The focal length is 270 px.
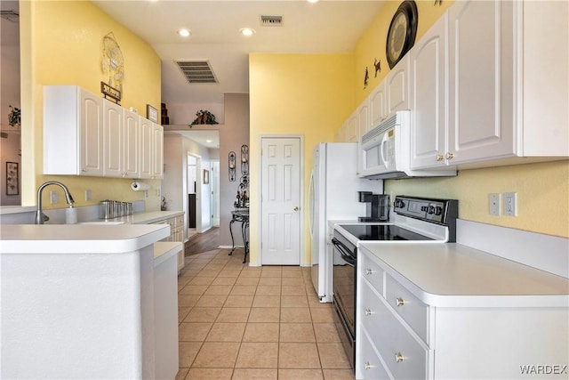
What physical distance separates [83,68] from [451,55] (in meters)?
3.33

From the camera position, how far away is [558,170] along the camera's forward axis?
3.53ft

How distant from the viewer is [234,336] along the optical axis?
2.24 metres

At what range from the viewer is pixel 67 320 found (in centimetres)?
91

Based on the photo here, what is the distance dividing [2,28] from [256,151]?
3170 millimetres

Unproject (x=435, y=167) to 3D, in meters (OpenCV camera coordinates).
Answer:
(0.86, -0.13, 1.53)

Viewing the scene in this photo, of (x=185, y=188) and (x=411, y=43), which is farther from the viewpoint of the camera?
(x=185, y=188)

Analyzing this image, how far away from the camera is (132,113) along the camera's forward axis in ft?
10.8

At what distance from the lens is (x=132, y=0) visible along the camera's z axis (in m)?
2.92

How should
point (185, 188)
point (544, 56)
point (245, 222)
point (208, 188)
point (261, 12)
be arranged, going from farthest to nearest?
point (208, 188) → point (185, 188) → point (245, 222) → point (261, 12) → point (544, 56)

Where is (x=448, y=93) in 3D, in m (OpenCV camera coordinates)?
(0.81, -0.47, 1.32)

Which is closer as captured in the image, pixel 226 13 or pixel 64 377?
pixel 64 377

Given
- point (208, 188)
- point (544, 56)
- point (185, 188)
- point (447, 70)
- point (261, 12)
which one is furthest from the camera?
point (208, 188)

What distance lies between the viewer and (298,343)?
216 cm

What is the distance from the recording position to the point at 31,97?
2287mm

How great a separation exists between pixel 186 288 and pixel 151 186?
173cm

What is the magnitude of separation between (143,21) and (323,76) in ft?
8.30

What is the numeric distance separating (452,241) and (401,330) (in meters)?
0.84

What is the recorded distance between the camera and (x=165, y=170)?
6098mm

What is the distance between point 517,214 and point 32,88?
3545 millimetres

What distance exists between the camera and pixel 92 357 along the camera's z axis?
929 millimetres

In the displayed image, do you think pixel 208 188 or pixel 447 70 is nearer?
pixel 447 70

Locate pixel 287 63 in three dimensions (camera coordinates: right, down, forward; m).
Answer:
(0.05, -1.97, 4.17)
